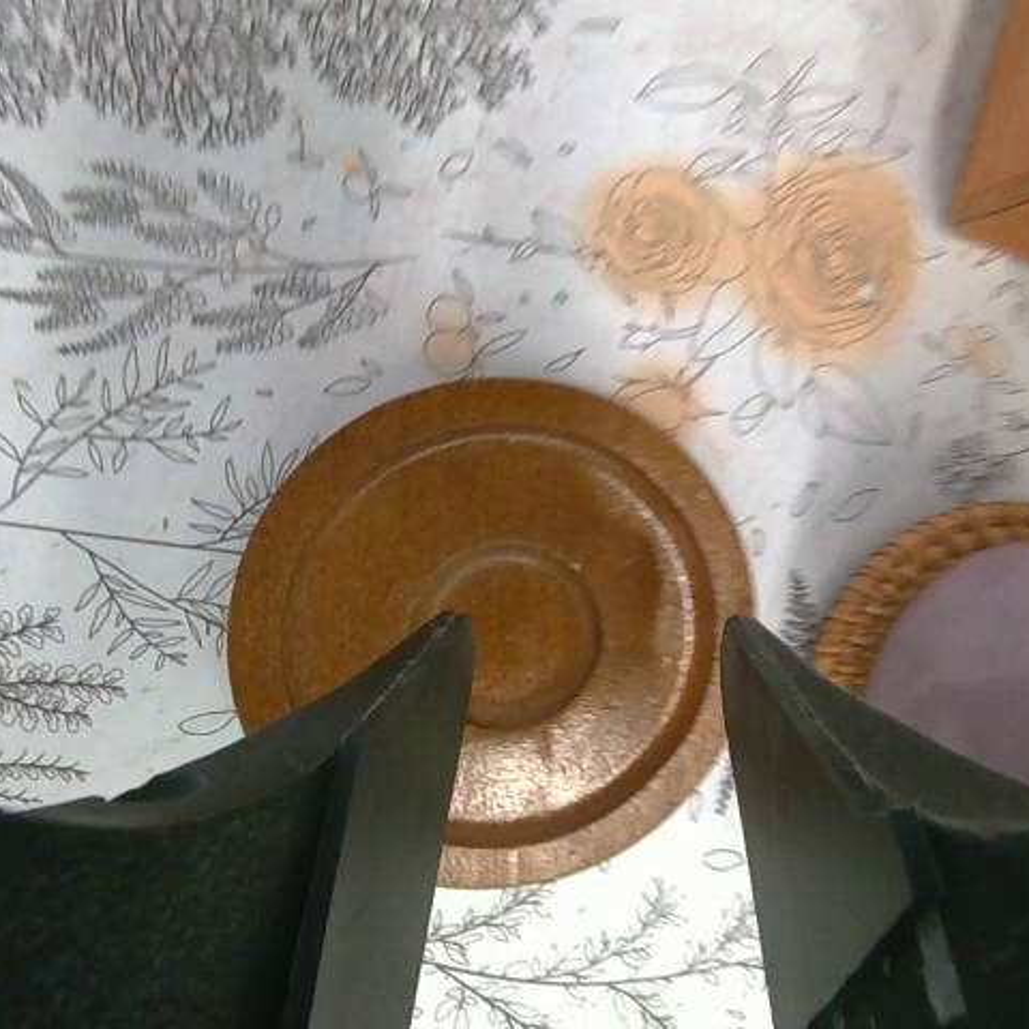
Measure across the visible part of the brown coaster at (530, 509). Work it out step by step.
Real size: about 10.8 cm
Edge pixels: (304, 463), (701, 776)
Size in the image = sqrt((701 - 304)^2 + (776 - 463)^2) = 506 px
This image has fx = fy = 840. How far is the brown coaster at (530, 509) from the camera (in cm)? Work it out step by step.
Depth = focal length * real size / size in the image = 840 * 10.8 / 506 = 17.9 cm
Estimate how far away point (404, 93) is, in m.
0.164
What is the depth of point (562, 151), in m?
0.172
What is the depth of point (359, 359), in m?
0.169
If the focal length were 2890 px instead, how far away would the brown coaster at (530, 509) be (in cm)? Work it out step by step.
Depth = focal length * real size / size in the image = 2890 * 10.8 / 506 = 61.7 cm
